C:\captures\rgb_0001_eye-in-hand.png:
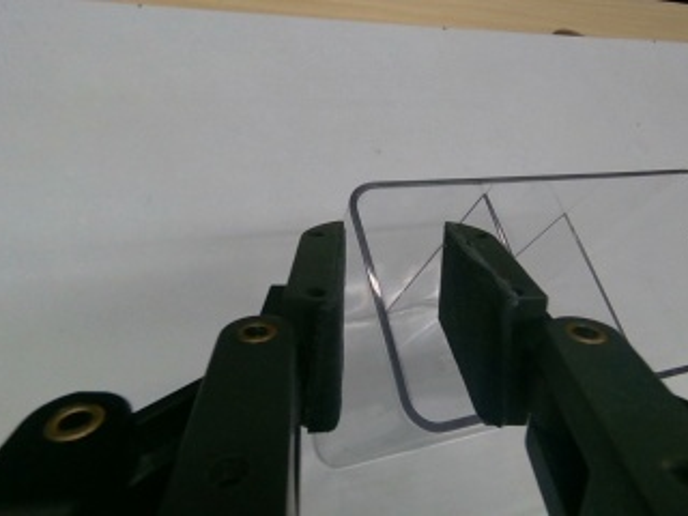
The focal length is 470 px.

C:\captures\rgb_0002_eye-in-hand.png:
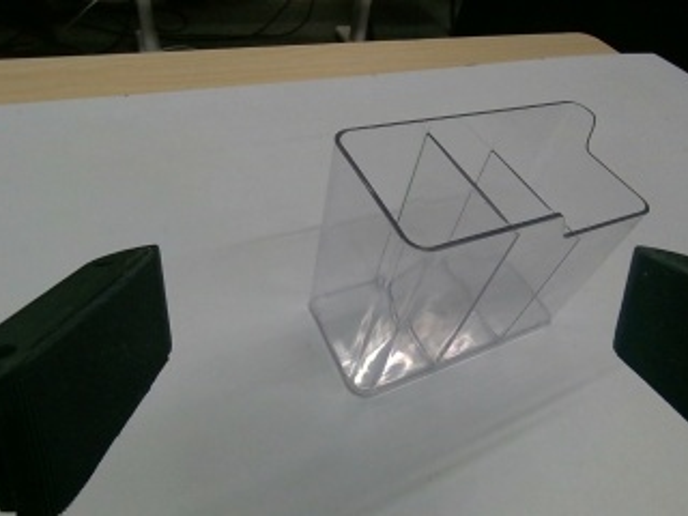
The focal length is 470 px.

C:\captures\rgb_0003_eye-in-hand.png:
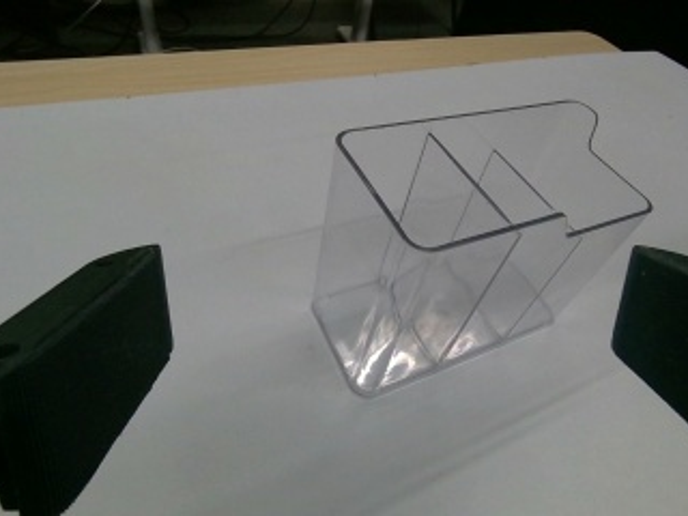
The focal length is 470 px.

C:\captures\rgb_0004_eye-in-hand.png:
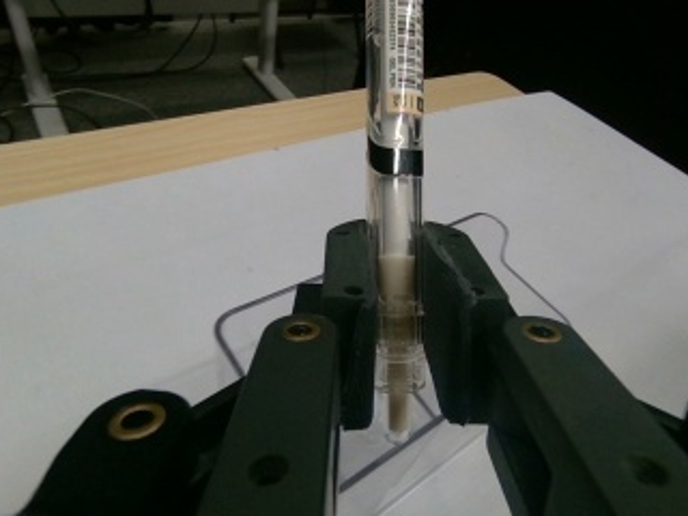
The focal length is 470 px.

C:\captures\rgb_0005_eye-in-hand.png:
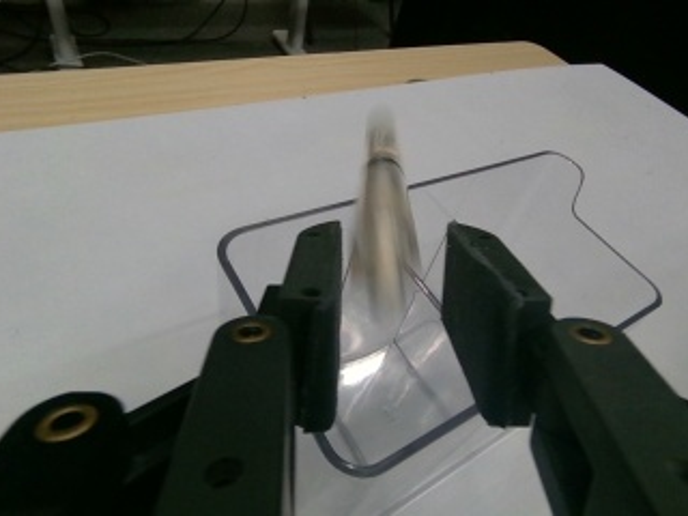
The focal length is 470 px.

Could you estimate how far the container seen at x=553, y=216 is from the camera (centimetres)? 16.8 cm.
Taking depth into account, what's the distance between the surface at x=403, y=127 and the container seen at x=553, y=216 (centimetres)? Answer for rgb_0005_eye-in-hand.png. About 19.6 cm, straight-line.
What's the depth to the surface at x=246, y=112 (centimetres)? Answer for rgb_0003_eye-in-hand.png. The depth is 34.0 cm.
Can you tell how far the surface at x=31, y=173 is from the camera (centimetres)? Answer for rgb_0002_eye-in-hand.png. It's 27.1 cm away.
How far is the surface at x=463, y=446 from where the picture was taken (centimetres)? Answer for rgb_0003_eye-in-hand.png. That's 20.3 cm.
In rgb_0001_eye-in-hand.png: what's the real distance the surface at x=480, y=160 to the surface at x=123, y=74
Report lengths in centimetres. ~20.2 cm
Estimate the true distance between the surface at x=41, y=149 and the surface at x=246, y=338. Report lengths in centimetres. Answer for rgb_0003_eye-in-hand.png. Approximately 18.2 cm.
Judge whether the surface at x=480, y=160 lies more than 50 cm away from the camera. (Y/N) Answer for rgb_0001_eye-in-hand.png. N
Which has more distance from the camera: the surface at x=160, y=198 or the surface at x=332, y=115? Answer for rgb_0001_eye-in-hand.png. That's the surface at x=332, y=115.
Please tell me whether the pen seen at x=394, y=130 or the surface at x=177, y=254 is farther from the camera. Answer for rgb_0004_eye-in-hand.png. The surface at x=177, y=254 is further.
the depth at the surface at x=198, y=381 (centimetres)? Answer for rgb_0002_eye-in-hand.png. It's about 20.6 cm away.
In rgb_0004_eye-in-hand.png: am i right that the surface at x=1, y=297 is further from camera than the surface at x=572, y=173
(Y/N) N
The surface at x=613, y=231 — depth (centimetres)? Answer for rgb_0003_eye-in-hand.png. That's 18.7 cm.
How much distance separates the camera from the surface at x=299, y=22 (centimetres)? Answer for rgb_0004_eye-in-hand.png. 217.0 cm.
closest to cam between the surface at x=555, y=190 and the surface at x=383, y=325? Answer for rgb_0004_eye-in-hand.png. The surface at x=383, y=325, I think.
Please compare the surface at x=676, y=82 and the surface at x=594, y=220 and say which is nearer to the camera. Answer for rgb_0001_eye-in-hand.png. Looks like the surface at x=594, y=220.
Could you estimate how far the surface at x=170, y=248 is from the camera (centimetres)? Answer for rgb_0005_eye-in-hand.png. 23.1 cm, roughly.
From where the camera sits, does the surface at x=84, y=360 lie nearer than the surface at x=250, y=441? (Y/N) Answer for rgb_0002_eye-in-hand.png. Y
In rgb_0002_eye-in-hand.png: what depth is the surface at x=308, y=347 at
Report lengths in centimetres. The surface at x=308, y=347 sits about 22.5 cm away.
